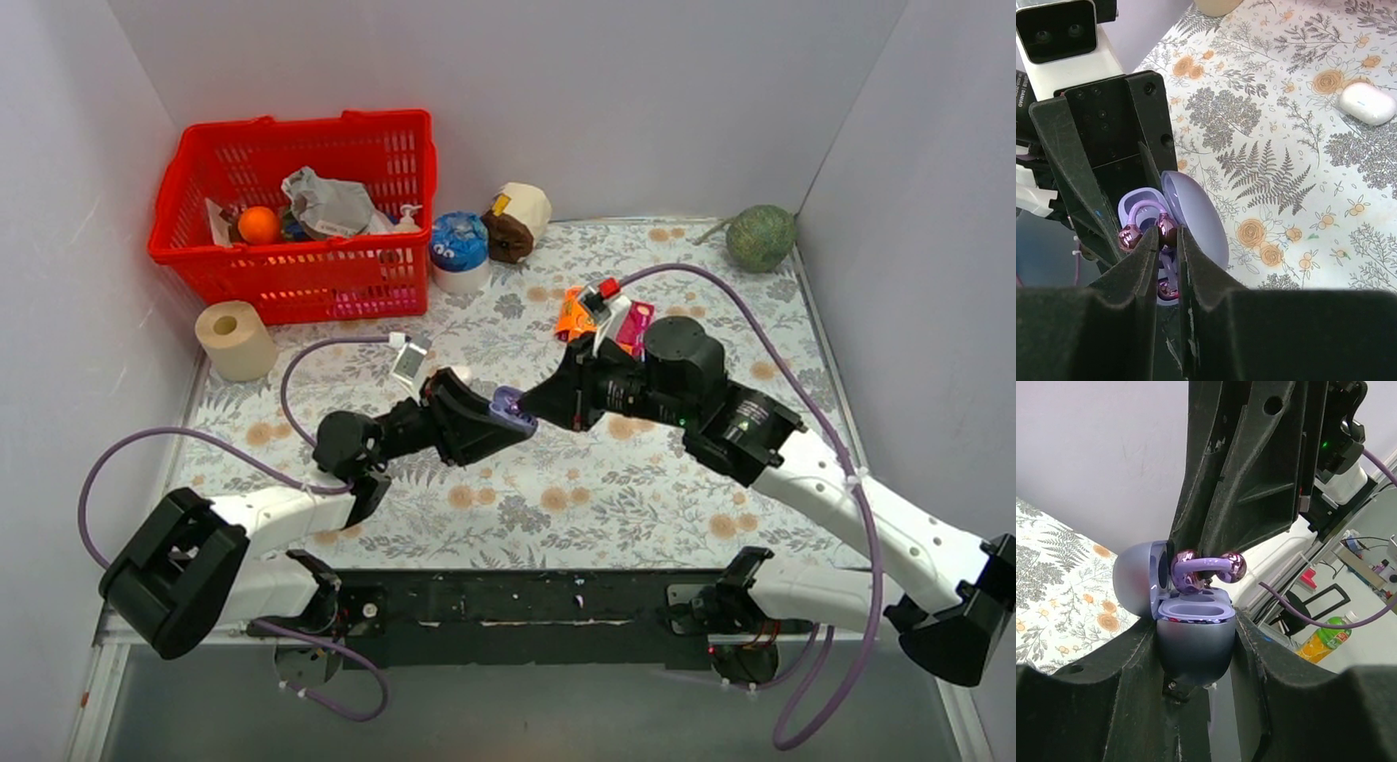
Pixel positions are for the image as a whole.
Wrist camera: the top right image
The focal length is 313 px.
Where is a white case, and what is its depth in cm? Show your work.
Pixel: (1368, 103)
Edge pixels: (1342, 91), (1392, 116)
Apparent span = √((1392 - 1342)² + (116 - 91)²) = 56 px
True span ≈ 6.5 cm
Distance = focal length · true span / apparent span = 313 · 6.5 / 56 = 36.3 cm
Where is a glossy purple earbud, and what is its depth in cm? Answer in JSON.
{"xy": [1130, 237], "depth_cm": 14.6}
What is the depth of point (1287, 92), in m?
0.47
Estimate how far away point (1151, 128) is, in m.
0.19
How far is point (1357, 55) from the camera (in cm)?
42.3
